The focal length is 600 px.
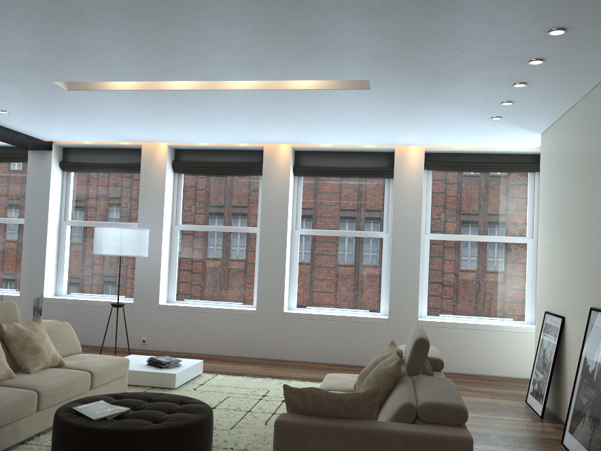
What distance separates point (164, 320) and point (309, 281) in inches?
85.6

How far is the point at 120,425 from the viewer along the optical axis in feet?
12.0

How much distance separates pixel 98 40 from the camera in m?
4.54

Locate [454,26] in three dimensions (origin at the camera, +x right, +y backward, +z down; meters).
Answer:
(1.01, -4.00, -1.31)

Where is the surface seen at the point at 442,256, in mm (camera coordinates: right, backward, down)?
(1980, -8448, 438)

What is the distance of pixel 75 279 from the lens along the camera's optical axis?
9.27 meters

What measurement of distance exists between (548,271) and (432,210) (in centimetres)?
234

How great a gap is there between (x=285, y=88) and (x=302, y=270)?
3.63 m

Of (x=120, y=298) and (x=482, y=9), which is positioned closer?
(x=482, y=9)

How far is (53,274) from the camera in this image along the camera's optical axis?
9224 millimetres

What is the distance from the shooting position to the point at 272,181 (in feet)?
28.0

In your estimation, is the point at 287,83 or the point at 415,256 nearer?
the point at 287,83

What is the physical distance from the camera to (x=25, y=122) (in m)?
7.65

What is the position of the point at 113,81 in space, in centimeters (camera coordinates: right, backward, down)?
(-184, -593, -141)

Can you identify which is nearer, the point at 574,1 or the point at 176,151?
the point at 574,1

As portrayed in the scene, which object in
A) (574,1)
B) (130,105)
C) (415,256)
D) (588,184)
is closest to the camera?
(574,1)

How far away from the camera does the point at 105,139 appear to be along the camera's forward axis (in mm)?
8588

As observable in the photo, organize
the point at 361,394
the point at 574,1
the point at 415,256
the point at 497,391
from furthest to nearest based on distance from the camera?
the point at 415,256 → the point at 497,391 → the point at 574,1 → the point at 361,394

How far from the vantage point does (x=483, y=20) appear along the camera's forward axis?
3.90 metres

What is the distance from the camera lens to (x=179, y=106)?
6.46m

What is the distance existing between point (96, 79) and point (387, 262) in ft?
15.4

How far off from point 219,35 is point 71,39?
3.79 ft

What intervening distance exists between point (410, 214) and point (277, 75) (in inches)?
143
